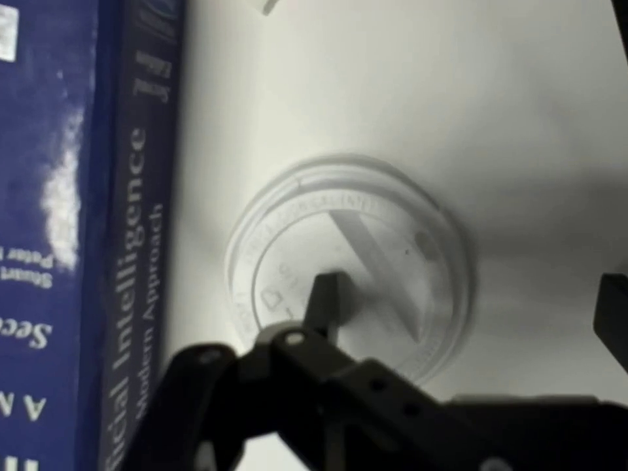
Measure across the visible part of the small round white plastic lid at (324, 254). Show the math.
Physical size ≈ 8.9 cm
Edge pixels: (233, 234), (470, 287)
Size in the image = √((470 − 233)² + (287 − 234)²) = 243 px
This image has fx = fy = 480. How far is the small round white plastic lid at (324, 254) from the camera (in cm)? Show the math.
Depth = focal length × physical size ÷ size in the image = 480 × 8.9 ÷ 243 = 17.6 cm
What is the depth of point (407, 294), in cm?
17.3
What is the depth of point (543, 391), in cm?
18.5
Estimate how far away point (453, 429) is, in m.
0.08
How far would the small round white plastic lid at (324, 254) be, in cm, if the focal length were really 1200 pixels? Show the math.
Depth = focal length × physical size ÷ size in the image = 1200 × 8.9 ÷ 243 = 44.0 cm
